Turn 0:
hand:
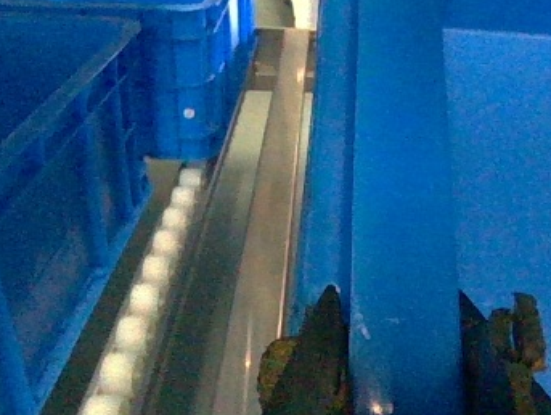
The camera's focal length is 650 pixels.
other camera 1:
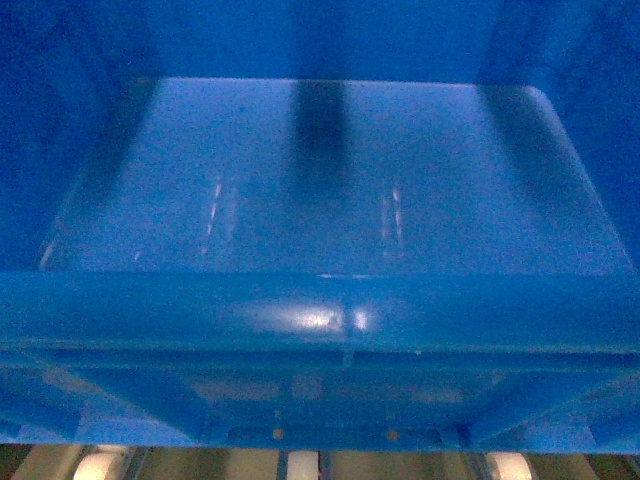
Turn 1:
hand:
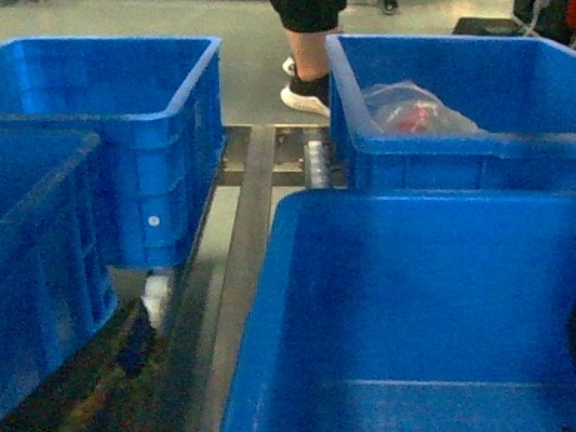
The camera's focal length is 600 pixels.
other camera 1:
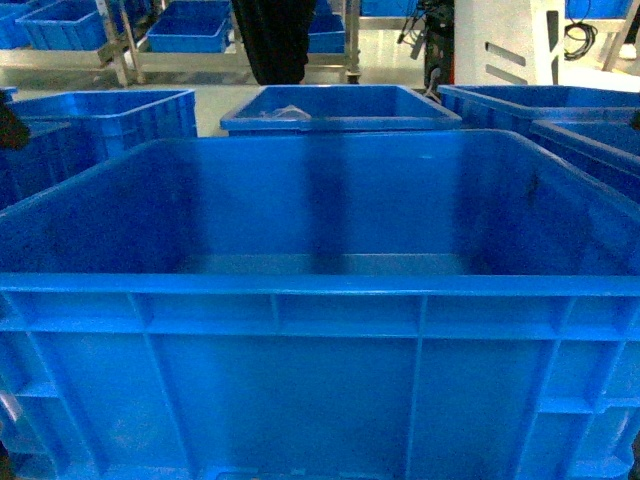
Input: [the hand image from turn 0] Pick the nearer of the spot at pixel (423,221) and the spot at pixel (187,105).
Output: spot at pixel (423,221)
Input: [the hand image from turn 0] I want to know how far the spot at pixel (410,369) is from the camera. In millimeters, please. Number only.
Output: 81
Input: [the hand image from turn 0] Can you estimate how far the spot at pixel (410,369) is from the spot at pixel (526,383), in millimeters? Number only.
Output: 14
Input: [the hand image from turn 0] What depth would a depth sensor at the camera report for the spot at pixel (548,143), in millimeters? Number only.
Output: 286
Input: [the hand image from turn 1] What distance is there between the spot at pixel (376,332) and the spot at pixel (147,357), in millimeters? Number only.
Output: 369
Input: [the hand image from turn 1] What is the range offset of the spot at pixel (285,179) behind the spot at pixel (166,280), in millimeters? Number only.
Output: 342
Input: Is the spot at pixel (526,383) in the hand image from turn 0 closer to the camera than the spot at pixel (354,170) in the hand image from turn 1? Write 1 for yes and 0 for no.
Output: 1
